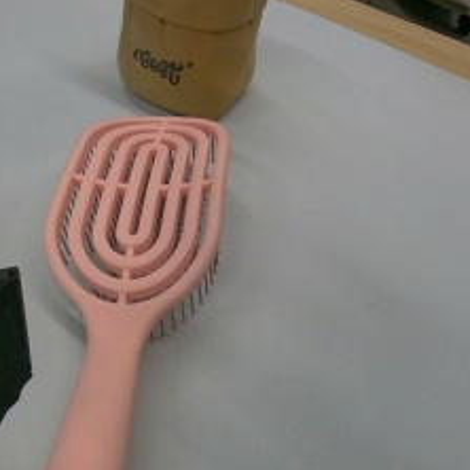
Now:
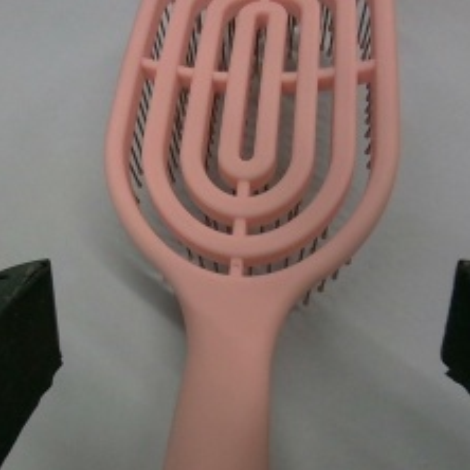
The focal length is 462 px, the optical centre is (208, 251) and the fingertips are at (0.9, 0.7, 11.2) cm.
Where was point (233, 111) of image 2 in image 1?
[128, 206]
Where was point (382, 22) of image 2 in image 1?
[219, 157]
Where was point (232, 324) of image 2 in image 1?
[116, 331]
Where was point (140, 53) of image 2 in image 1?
[73, 171]
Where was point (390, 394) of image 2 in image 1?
[232, 390]
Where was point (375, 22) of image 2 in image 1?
[216, 157]
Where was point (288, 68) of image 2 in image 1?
[164, 182]
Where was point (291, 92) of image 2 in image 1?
[164, 196]
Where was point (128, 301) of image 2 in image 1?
[55, 331]
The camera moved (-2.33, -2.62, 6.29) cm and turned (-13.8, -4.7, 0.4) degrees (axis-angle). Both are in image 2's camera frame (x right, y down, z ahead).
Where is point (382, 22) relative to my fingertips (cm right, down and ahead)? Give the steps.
Same point in image 1: (219, 157)
Lens distortion: small
With the camera's turn undone = (219, 157) rotated by (13.8, 4.7, -0.4) degrees = (259, 31)
Disparity in x = 259 - 382 = -123 px
Pixels from centre = 259 - 208 = 51 px
Depth = (focal length * move right - pixels from centre * move ahead) / disparity = (462 * (-2.33) - 51 * 6.29) / (-123) = (-1076.46 - 320.79) / (-123) = -1397.25 / (-123) = 11.4 cm
Right of the camera = (x - centre x) * depth / focal length = (382 - 208) * 11.4 / 462 = 4.3 cm
Down from the camera = (y - centre y) * depth / focal length = (22 - 251) * 11.4 / 462 = -5.7 cm
From the fingertips = (right, down, depth) - fingertips = (4.3, -5.7, 11.4) - (0.9, 0.7, 11.2) = (3.4, -6.4, 0.2) cm
Between the fingers? no
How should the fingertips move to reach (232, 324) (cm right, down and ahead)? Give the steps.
Same point in image 1: (116, 331)
Lens distortion: small
With the camera's turn undone = (116, 331) rotated by (13.8, 4.7, -0.4) degrees = (156, 219)
Disparity in y = 219 - 324 = -105 px
Pixels from centre = 219 - 251 = -32 px
Depth = (focal length * move down - pixels from centre * move ahead) / disparity = (462 * (-2.62) - (-32) * 6.29) / (-105) = (-1210.44 - (-201.28)) / (-105) = -1009.16 / (-105) = 9.6 cm
Right of the camera = (x - centre x) * depth / focal length = (232 - 208) * 9.6 / 462 = 0.5 cm
Down from the camera = (y - centre y) * depth / focal length = (324 - 251) * 9.6 / 462 = 1.5 cm
From the fingertips = (right, down, depth) - fingertips = (0.5, 1.5, 9.6) - (0.9, 0.7, 11.2) = (-0.4, 0.8, -1.6) cm
Between the fingers? yes
